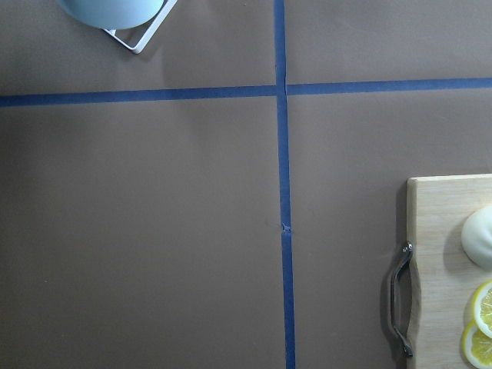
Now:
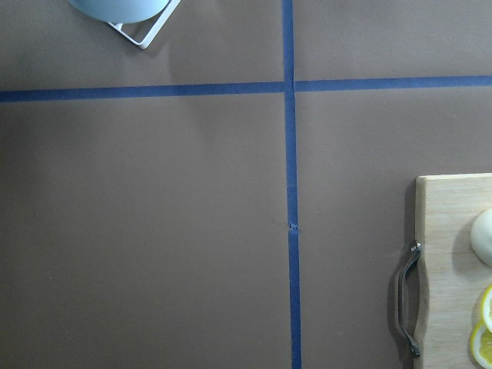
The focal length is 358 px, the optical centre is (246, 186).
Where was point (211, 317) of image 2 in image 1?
[206, 319]
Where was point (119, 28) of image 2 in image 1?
[113, 34]
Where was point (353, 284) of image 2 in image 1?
[346, 284]
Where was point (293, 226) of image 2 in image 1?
[286, 228]
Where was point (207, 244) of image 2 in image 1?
[201, 246]
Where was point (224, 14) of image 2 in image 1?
[216, 19]
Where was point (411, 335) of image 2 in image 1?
[404, 336]
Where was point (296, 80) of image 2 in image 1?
[288, 83]
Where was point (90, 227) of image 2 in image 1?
[85, 230]
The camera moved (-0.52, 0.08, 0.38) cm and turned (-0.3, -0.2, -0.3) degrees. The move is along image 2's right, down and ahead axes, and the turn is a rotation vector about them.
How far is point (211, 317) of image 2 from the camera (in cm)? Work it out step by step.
In image 1: (206, 319)
Lens distortion: small
Corrected for the turn = (206, 319) rotated by (0.3, 0.2, 0.3) degrees = (207, 317)
Shift in x = 207 - 211 = -4 px, too small to triangulate
Depth by eye: about 35.2 cm
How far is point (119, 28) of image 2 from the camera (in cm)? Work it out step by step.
In image 1: (113, 34)
Lens distortion: small
Corrected for the turn = (113, 34) rotated by (0.3, 0.2, 0.3) degrees = (115, 31)
Shift in x = 115 - 119 = -4 px, too small to triangulate
Depth by eye: about 31.5 cm
